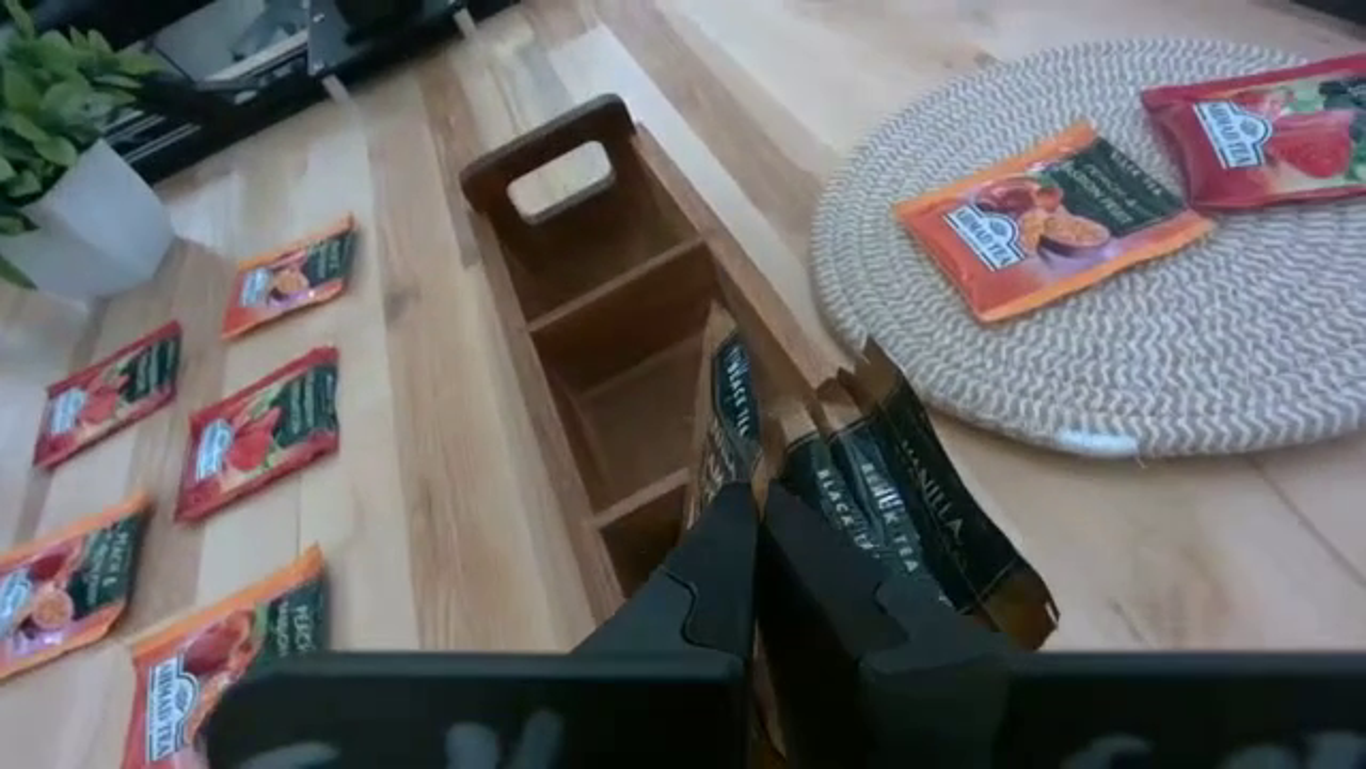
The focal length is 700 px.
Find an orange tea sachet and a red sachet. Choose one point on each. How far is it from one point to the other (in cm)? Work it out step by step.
Orange tea sachet: at (1063, 214), depth ≈ 23.1 cm
Red sachet: at (1264, 131), depth ≈ 22.4 cm
Offset across the image ≈ 6.7 cm
Depth offset = 23.1 − 22.4 = 0.7 cm
Total distance = √(offset across the image² + depth offset²) = √(6.7² + 0.7²) = 6.7 cm
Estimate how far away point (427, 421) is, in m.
0.279
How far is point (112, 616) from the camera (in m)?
0.261
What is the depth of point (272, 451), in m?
0.290
